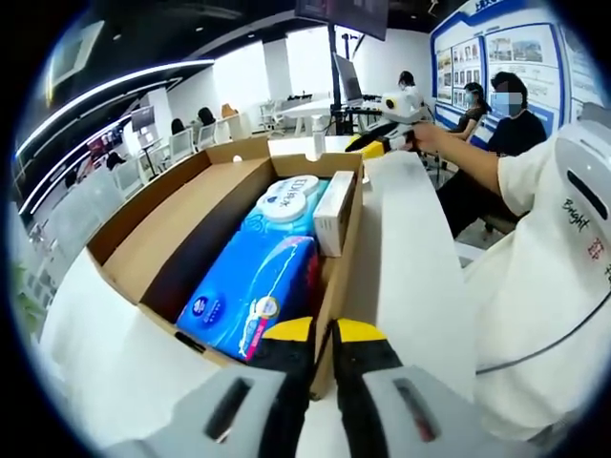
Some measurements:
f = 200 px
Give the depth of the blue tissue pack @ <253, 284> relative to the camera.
The depth is 16.6 centimeters.
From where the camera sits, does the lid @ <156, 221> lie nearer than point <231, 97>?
Yes
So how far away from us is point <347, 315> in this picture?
19.5 centimeters, roughly.
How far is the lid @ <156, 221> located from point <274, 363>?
Just about 26.4 centimeters.
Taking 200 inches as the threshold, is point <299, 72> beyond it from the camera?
No
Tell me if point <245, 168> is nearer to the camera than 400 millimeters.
Yes
